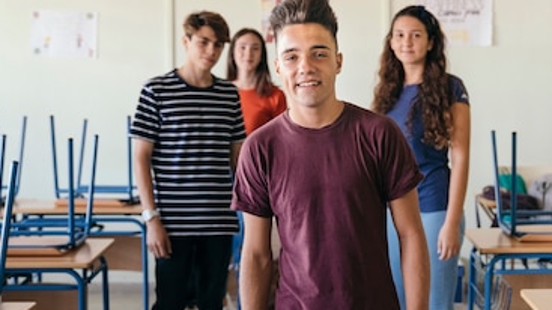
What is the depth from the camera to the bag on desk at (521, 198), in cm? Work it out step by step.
Edge pixels: (480, 193), (539, 206)
Real size across the view ≈ 32.8 cm
Apparent size = √((539 - 480)² + (206 - 193)²) = 60 px
Focal length ≈ 780 px
Depth = focal length · real size / apparent size = 780 · 32.8 / 60 = 426.4 cm
